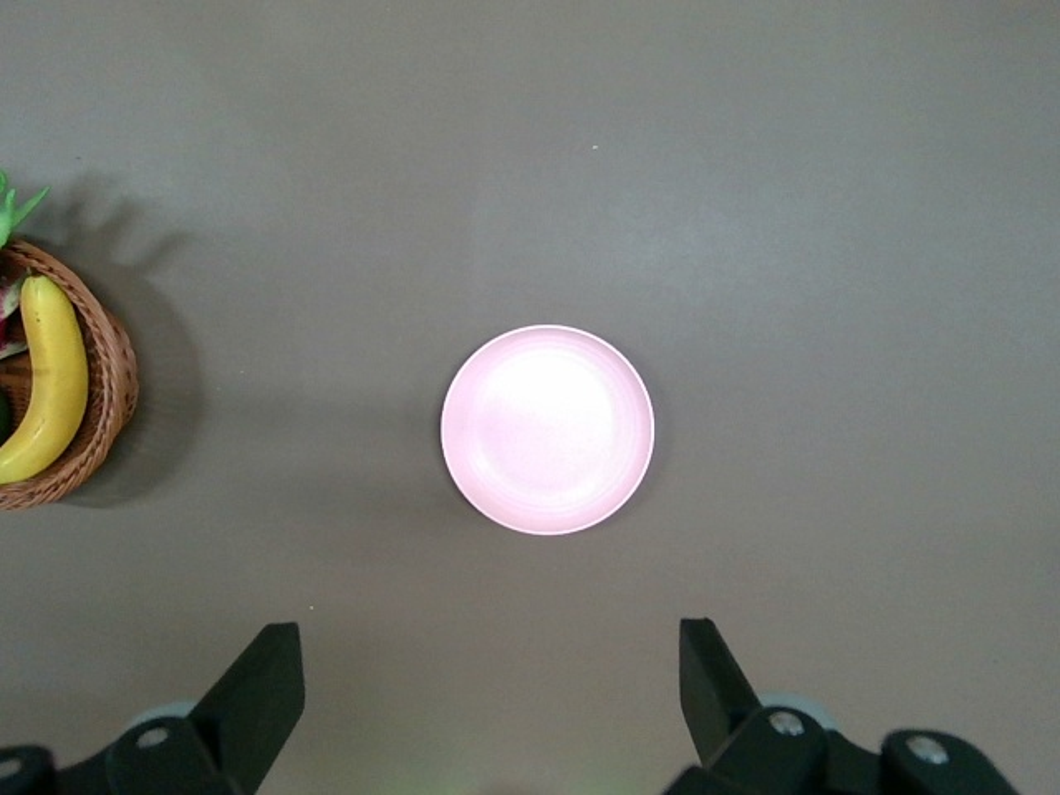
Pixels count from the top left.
Input: Would you say the pink plate located at [547, 414] is narrower than 0.5 meters? Answer yes or no.
Output: Yes.
Input: Reply with right or left: which side of the pink plate located at [547, 414] is the yellow banana on in the image?
Output: left
Input: The pink plate located at [547, 414] is where the wicker basket located at [111, 360] has to end up. Which way does it move, left or right?
Output: right
